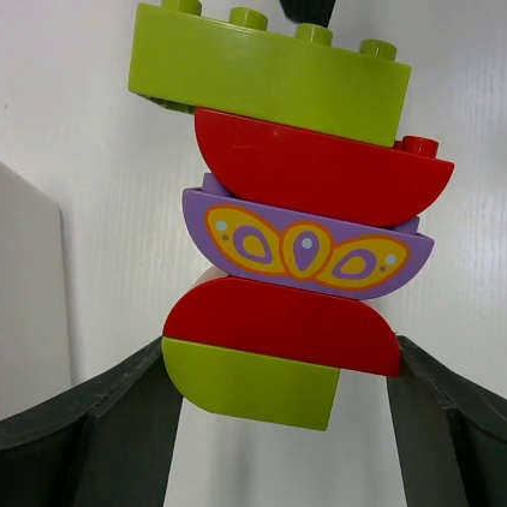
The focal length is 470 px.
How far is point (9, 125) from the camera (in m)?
0.29
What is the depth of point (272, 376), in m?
0.12
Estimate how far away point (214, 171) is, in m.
0.11
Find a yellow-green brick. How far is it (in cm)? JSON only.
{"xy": [195, 60], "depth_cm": 10.6}
